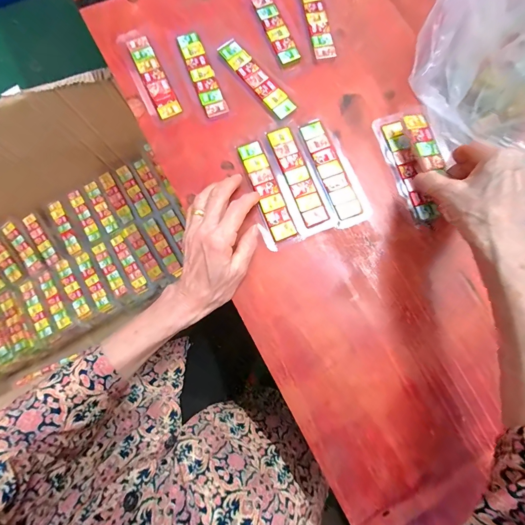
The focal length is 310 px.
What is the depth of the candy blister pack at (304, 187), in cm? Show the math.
Edges: (278, 129), (321, 230)
Actual span ≈ 12.3 cm
Apparent span = sqrt((321 - 278)^2 + (230 - 129)^2) = 110 px
Distance from the camera = focal length * actual span / apparent span = 310 * 12.3 / 110 = 34.7 cm
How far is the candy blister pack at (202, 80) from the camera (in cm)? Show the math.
Edges: (185, 34), (218, 115)
Actual span ≈ 10.5 cm
Apparent span = sqrt((218 - 185)^2 + (115 - 34)^2) = 87 px
Distance from the camera = focal length * actual span / apparent span = 310 * 10.5 / 87 = 37.4 cm
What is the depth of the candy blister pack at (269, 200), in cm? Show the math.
Edges: (245, 143), (285, 240)
Actual span ≈ 11.7 cm
Apparent span = sqrt((285 - 245)^2 + (240 - 143)^2) = 105 px
Distance from the camera = focal length * actual span / apparent span = 310 * 11.7 / 105 = 34.5 cm
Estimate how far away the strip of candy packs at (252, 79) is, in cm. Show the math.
Edges: (224, 43), (289, 115)
Actual span ≈ 11.6 cm
Apparent span = sqrt((289 - 224)^2 + (115 - 43)^2) = 97 px
Distance from the camera = focal length * actual span / apparent span = 310 * 11.6 / 97 = 37.1 cm
